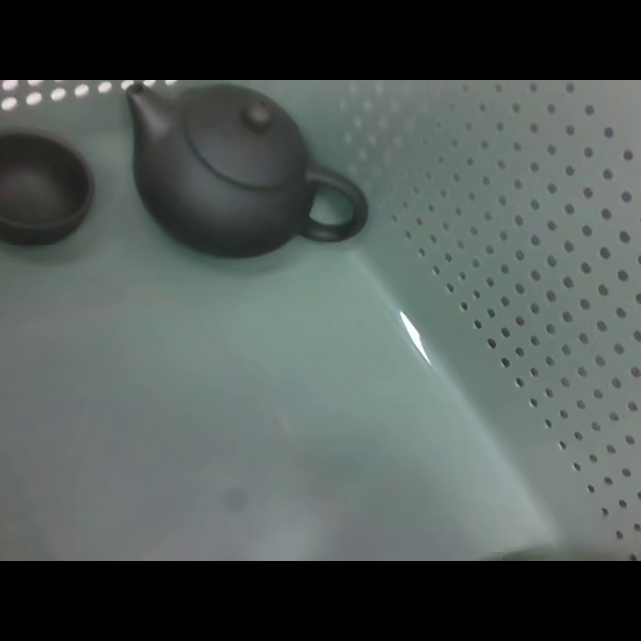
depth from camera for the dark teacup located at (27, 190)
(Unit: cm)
30.6

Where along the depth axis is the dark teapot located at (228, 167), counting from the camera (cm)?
31.2

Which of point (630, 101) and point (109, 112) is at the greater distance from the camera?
point (109, 112)

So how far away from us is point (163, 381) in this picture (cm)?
30.9

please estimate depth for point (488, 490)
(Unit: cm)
34.2

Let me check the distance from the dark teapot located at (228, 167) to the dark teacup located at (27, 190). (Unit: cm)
7.9

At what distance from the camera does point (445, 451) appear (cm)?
34.5

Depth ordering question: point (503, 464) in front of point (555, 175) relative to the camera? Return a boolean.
false

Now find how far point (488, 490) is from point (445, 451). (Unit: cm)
2.4

